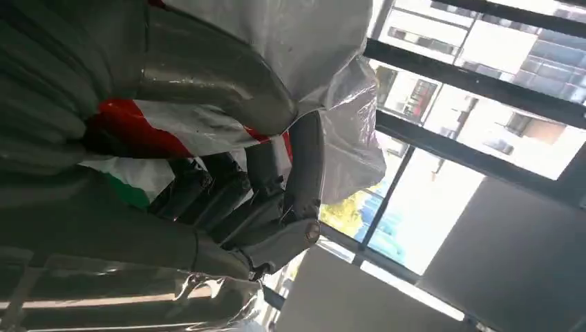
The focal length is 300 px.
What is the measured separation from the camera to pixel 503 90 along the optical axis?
2229 mm

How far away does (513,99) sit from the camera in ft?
7.24
